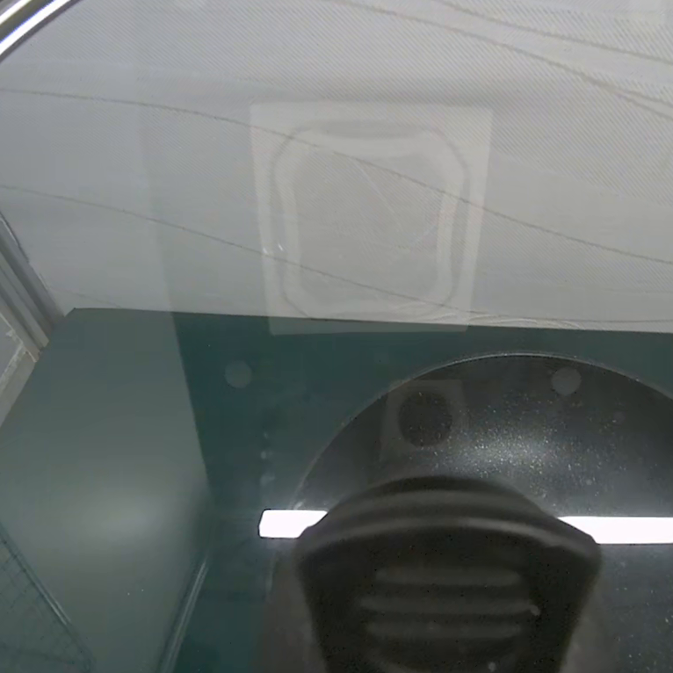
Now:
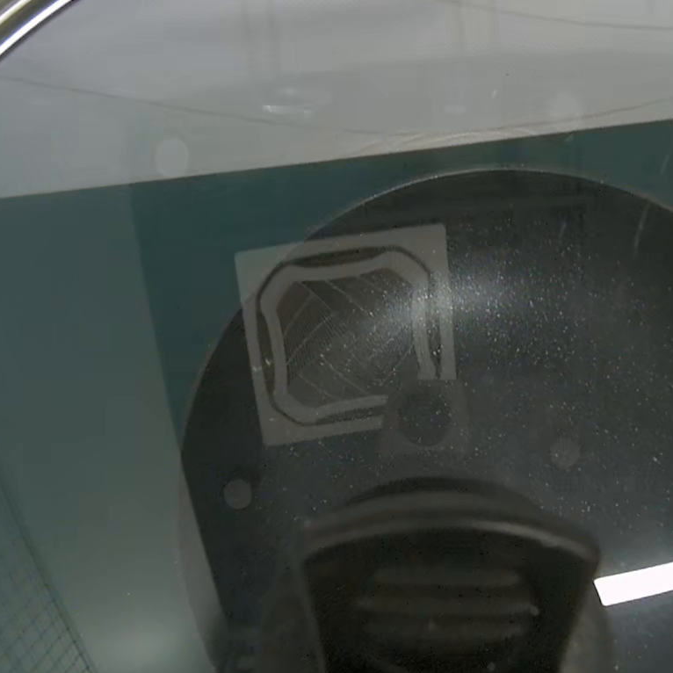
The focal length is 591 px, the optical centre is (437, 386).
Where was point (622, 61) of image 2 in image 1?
[652, 284]
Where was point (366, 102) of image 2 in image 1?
[446, 284]
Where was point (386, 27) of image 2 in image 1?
[471, 235]
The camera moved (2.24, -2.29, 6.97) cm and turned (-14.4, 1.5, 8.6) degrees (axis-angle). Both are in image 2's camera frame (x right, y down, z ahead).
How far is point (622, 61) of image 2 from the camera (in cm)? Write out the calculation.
In image 1: (652, 284)
Lens distortion: small, but non-square pixels can throw off triangulation
Depth by eye ≈ 41.7 cm
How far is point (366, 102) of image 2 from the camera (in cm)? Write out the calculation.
In image 1: (446, 284)
Lens distortion: small, but non-square pixels can throw off triangulation
Depth by eye ≈ 41.8 cm
